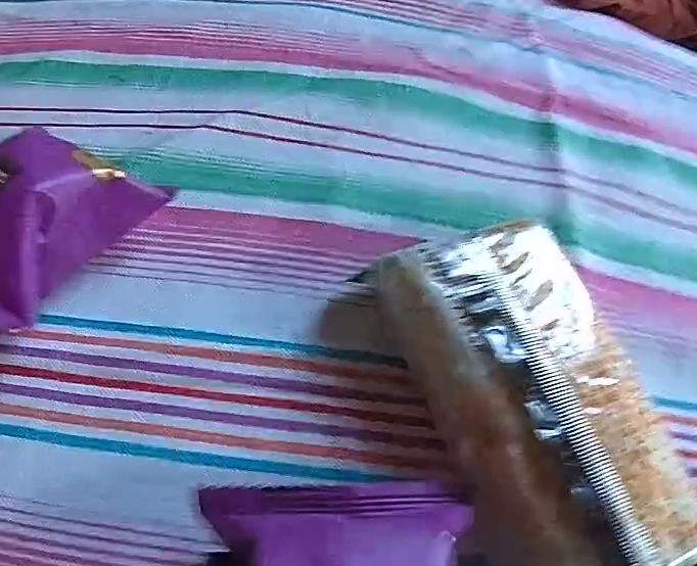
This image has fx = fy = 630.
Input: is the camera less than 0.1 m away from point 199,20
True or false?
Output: False
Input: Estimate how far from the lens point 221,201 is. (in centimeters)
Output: About 17.3 cm.
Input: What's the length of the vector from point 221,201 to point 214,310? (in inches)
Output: It comes to 1.4 in.
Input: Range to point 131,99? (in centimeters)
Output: The camera is 19.3 cm from point 131,99.
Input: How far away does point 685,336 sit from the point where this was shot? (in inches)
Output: Point 685,336 sits about 6.7 in away.
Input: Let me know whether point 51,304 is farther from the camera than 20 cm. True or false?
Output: False
